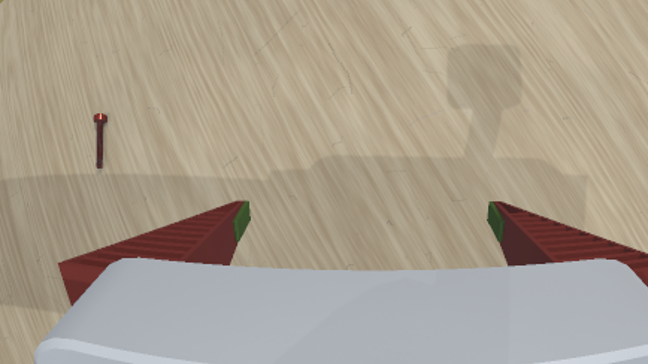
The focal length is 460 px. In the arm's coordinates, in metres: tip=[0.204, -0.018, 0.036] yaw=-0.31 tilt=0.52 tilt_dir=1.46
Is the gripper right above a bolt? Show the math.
Bolt: pixel (99, 142)
Going straight down, the gripper lands at: (382, 220)
Offset right in the image ≈ -0.181 m
Offset up in the image ≈ 0.042 m
Image right, in the arm's axes = (cos(yaw), sin(yaw)) = (cos(-0.31), sin(-0.31)) = (0.952, -0.305)
Image up, in the arm's axes = (-sin(yaw), cos(yaw)) = (0.305, 0.952)
Move = offset right · image right + offset up · image up = -0.181 · (0.952, -0.305) + 0.042 · (0.305, 0.952) = (-0.160, 0.095) m
Goal = tip + move = (0.204, -0.018) + (-0.160, 0.095) = (0.044, 0.077) m
Distance to move = √((-0.160)² + 0.095²) = 0.186 m
Lined up (within 0.02 m)? 0.186 ≥ 0.02, so no
